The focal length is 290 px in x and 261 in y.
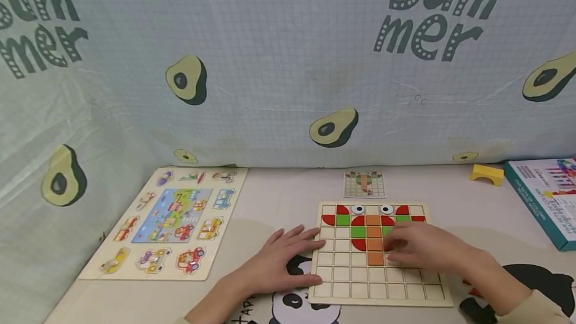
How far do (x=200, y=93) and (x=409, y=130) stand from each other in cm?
38.7

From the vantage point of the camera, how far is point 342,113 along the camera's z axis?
1.729 ft

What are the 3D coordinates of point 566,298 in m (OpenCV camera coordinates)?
(0.417, 0.228, 0.379)

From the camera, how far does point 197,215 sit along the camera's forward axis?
0.617 metres

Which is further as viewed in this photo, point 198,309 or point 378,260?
point 378,260

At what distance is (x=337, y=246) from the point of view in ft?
1.700

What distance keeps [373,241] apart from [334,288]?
0.114m

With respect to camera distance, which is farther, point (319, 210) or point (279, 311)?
point (319, 210)

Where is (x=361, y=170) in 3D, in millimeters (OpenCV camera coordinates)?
(169, 21, 659)

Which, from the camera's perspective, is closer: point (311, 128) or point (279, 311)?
point (279, 311)

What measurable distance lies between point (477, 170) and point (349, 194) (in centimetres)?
28.1

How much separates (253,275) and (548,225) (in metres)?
0.518

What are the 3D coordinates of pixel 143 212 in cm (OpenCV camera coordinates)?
(-28.7, 11.4, 64.3)

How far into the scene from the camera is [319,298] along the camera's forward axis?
45.3 cm

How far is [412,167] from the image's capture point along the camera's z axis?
2.084ft

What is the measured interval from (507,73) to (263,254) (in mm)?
517

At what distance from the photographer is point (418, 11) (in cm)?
39.9

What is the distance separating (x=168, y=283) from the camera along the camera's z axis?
513 mm

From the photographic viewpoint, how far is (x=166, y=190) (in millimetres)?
679

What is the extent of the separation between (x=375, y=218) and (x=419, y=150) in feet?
0.597

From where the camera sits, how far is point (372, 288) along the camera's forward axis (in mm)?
450
